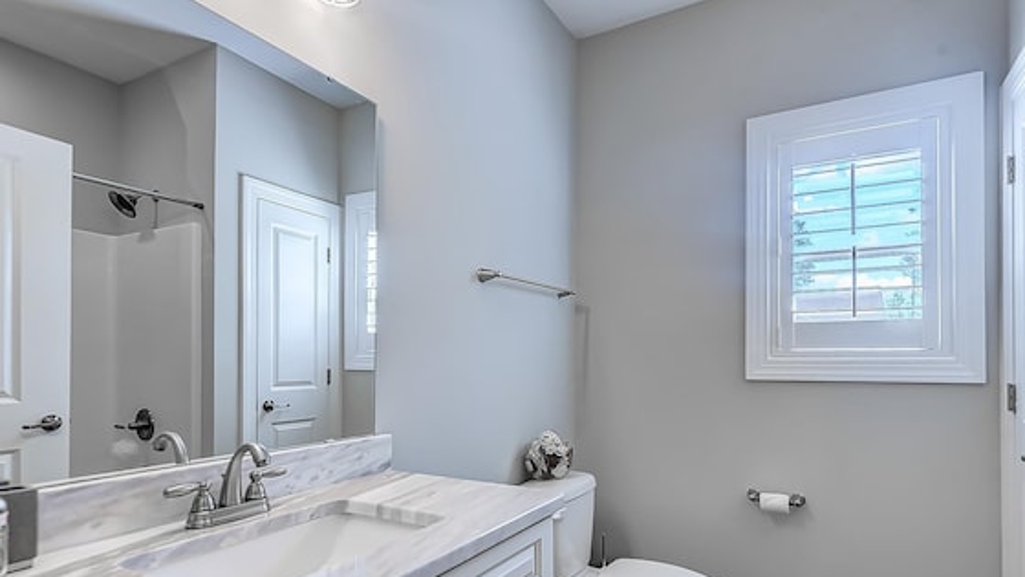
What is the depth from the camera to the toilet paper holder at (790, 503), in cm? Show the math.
Edge pixels: (746, 496), (806, 502)
True span parallel to the image plane ≈ 23.0 cm
Apparent span = √((806 - 746)² + (502 - 496)²) = 60 px
Focal length ≈ 560 px
Depth = focal length × true span / apparent span = 560 × 23.0 / 60 = 214.7 cm
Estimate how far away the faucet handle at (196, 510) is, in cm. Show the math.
Edge pixels: (164, 497), (214, 497)
True span parallel to the image plane ≈ 9.3 cm
Apparent span = 214 - 164 = 50 px
Depth = focal length × true span / apparent span = 560 × 9.3 / 50 = 104.2 cm
